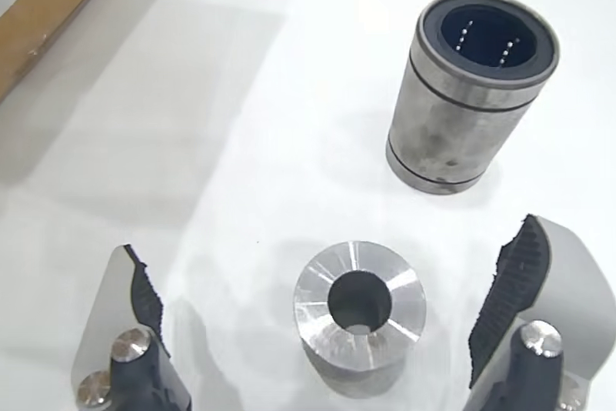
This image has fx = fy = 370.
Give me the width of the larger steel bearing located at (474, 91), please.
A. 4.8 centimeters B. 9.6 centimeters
A
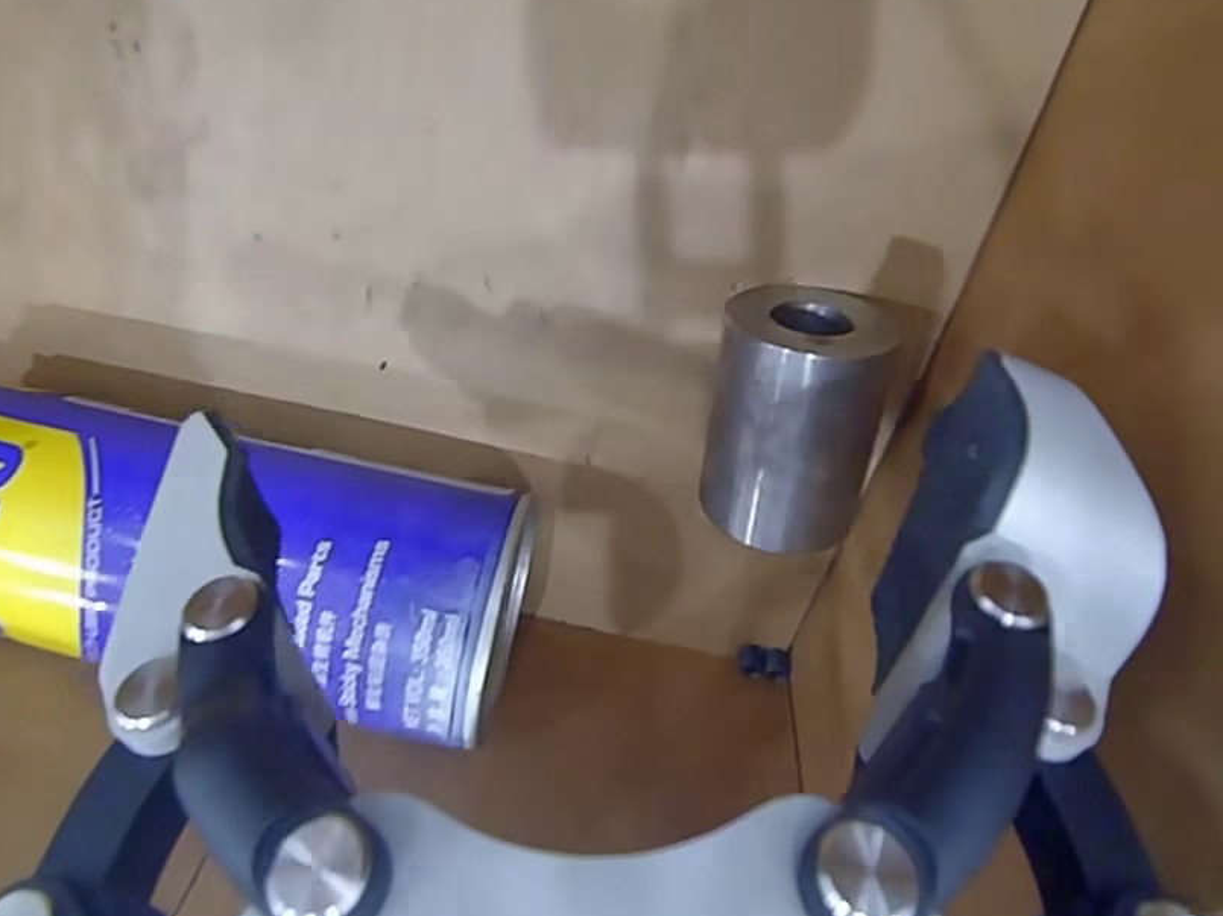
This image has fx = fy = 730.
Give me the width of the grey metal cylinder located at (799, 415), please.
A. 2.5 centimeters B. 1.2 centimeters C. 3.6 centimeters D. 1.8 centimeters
C
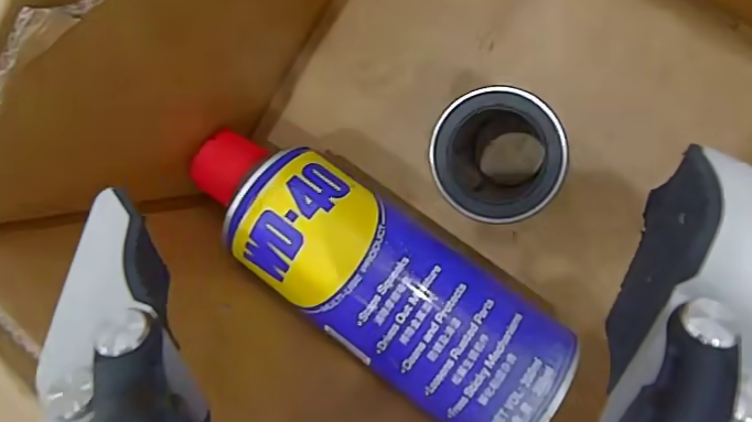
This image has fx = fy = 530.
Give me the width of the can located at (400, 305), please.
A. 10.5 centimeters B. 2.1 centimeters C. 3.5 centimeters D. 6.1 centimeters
D
